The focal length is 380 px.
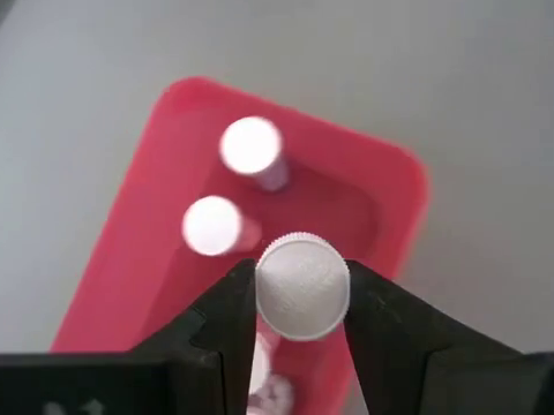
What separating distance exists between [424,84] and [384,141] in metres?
0.040

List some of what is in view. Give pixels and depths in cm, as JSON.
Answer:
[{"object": "white-capped bottle", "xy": [301, 286], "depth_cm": 9.1}]

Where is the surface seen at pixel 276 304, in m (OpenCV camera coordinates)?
(0.000, 0.024, 0.091)

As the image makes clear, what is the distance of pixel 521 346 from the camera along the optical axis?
7.59 inches

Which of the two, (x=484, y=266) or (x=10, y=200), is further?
(x=10, y=200)

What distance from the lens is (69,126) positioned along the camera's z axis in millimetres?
252

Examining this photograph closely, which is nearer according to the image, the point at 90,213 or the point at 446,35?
the point at 446,35

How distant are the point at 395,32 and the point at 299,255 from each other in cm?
18.6

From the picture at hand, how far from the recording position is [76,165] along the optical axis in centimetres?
24.8

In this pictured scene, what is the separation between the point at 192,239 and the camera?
0.160m

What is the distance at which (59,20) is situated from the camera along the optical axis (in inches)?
10.40

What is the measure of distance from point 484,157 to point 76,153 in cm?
25.3

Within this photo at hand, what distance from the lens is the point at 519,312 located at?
0.194 meters

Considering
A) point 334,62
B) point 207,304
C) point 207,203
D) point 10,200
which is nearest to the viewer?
point 207,304

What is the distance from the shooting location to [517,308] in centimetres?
19.5

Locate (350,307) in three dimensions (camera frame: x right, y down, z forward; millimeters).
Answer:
(18, 25, 95)

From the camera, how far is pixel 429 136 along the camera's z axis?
213mm
